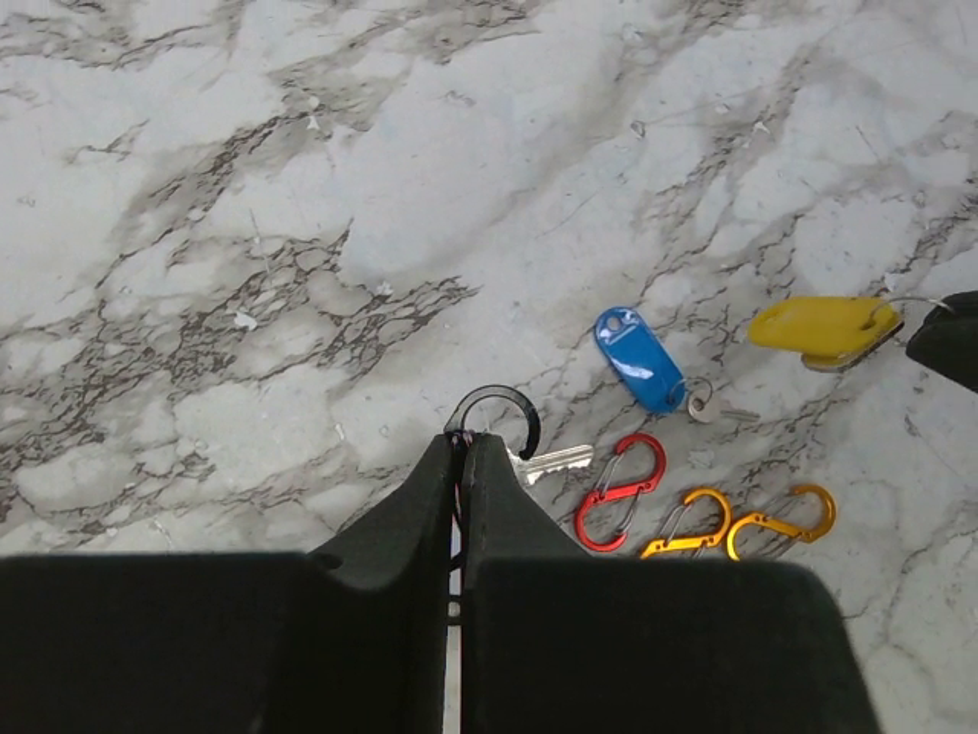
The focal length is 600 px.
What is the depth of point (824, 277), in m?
0.264
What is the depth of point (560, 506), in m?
0.240
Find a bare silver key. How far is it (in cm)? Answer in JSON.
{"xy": [575, 457], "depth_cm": 24.2}
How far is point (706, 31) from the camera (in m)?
0.271
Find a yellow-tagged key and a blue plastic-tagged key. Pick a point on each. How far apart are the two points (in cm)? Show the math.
Yellow-tagged key: at (833, 329), depth ≈ 16.4 cm
Blue plastic-tagged key: at (627, 340), depth ≈ 24.8 cm
Difference across the image ≈ 3.9 cm
Depth difference = 24.8 − 16.4 = 8.4 cm
Total distance = √(difference across the image² + depth difference²) = √(3.9² + 8.4²) = 9.3 cm
